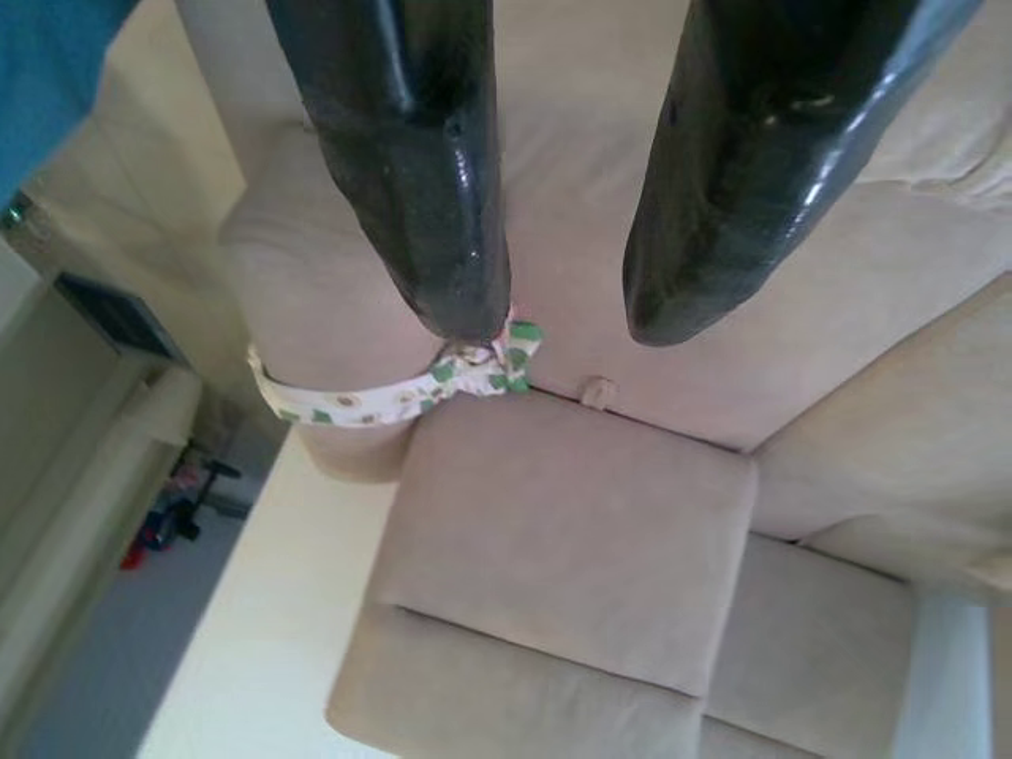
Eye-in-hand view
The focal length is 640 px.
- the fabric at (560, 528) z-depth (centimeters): 102.5
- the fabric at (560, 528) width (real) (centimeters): 39.0
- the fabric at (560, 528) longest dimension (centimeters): 56.7
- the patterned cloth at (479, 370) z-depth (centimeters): 99.0
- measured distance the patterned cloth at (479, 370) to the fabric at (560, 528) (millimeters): 286
